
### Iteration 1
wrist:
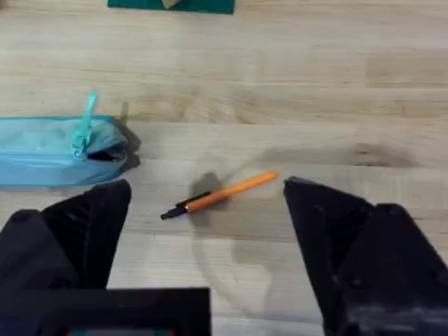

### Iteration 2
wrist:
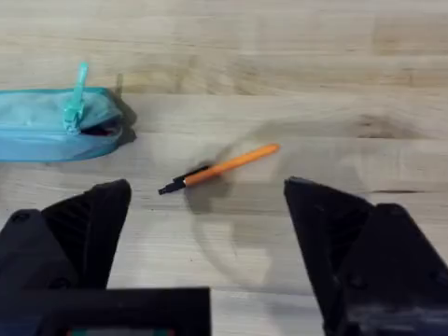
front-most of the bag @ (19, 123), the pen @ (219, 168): the bag
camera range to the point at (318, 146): 389 millimeters
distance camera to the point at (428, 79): 382 millimeters

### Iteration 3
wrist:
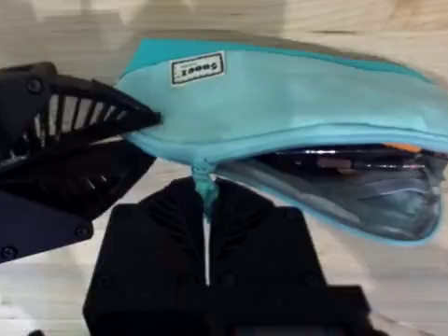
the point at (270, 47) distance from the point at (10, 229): 196 millimeters
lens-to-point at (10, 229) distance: 156 millimeters
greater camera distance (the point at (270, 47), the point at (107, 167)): the point at (270, 47)

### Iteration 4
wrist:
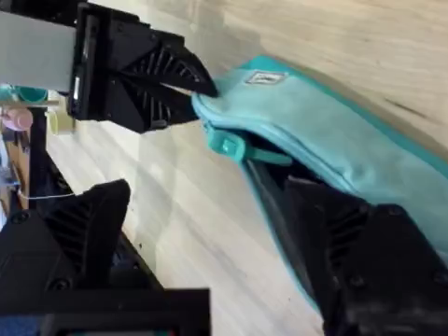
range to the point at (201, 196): 431 millimeters

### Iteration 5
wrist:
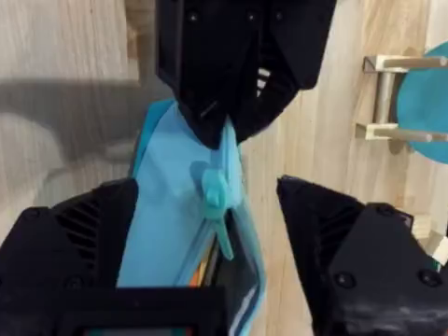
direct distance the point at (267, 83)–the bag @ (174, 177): 88 millimeters
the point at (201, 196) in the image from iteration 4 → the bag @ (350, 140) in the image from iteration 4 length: 252 millimeters
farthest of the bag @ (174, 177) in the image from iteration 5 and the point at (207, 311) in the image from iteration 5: the bag @ (174, 177) in the image from iteration 5
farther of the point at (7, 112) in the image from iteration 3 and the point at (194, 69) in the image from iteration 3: the point at (194, 69) in the image from iteration 3
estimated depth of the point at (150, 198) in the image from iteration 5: 244 millimeters
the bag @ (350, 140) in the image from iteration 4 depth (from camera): 208 millimeters
